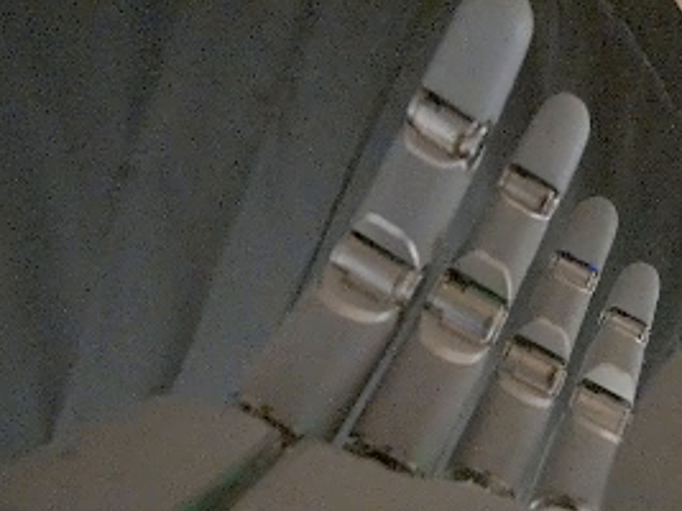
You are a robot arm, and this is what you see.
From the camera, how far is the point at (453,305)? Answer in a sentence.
Its depth is about 100 mm.
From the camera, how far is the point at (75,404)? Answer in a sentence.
Its depth is about 599 mm.
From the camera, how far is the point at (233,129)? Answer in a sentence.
Its depth is about 558 mm.
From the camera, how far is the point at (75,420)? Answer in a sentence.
Its depth is about 602 mm.
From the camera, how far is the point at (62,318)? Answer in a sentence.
Its depth is about 572 mm.
